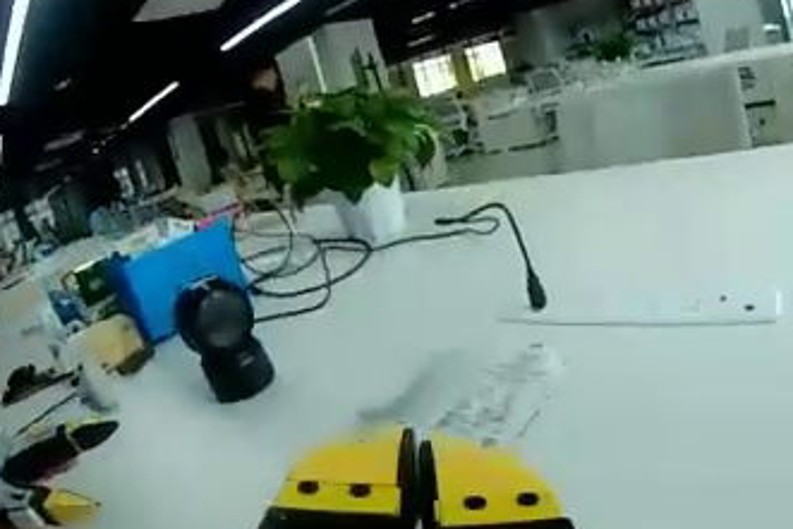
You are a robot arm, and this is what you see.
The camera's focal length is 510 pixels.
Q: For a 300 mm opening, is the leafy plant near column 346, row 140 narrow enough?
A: yes
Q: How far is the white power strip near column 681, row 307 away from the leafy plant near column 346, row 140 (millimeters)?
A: 671 mm
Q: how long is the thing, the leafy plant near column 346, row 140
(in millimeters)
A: 331 mm
